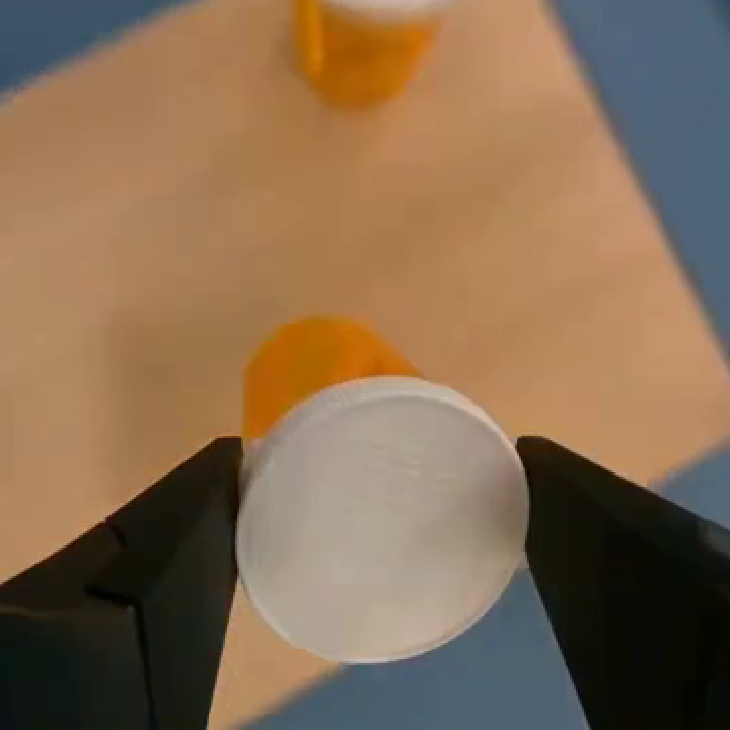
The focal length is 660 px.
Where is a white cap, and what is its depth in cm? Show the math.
Position in the image: (382, 534)
Opposite edges: (240, 520), (526, 520)
Size in the image = 526 - 240 = 286 px
Physical size ≈ 4.1 cm
Distance = focal length * physical size / size in the image = 660 * 4.1 / 286 = 9.5 cm
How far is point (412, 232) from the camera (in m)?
0.198
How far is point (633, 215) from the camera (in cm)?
20.3
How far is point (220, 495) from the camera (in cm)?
8.4
